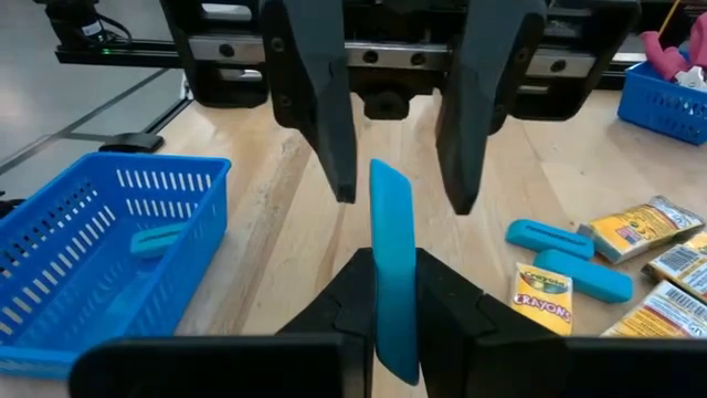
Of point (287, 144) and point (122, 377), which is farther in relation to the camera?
point (287, 144)

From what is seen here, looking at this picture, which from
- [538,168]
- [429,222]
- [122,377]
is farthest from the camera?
[538,168]

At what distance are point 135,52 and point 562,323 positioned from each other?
0.713 metres

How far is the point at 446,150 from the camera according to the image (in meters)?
0.130

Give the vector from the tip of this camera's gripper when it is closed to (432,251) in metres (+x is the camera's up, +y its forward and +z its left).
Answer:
(-0.022, 0.170, -0.050)

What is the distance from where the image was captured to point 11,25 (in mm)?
3660

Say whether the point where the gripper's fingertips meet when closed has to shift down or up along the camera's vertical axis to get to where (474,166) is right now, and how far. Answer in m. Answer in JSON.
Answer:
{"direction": "up", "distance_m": 0.029}

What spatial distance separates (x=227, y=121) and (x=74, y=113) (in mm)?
2529

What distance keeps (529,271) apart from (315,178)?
0.206 meters

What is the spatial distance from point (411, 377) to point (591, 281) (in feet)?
0.718

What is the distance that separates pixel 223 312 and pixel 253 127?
26.2 cm

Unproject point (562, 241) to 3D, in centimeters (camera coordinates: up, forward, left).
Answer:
(-3.2, 27.1, -15.9)

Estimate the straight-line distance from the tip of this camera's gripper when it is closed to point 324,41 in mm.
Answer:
72

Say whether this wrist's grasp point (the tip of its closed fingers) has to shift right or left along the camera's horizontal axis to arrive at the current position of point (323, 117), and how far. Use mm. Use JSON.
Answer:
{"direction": "left", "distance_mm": 21}

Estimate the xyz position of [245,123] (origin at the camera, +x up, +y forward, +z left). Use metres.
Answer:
(0.096, 0.447, 0.137)

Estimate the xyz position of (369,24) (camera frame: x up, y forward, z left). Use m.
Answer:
(0.066, 0.135, -0.005)

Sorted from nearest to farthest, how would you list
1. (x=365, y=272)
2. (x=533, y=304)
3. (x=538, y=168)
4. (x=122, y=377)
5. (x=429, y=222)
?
(x=122, y=377) < (x=365, y=272) < (x=533, y=304) < (x=429, y=222) < (x=538, y=168)

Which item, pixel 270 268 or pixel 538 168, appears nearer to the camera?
pixel 270 268

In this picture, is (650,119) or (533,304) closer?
(533,304)

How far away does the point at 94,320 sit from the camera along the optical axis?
0.229 meters

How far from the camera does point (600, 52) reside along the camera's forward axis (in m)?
0.132

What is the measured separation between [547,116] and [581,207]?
0.216 meters

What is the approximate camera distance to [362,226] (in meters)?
0.302

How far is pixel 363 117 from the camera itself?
459 mm

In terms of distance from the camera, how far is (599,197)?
33.5cm

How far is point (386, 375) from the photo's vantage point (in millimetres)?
203

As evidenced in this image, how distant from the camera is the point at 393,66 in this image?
0.140m
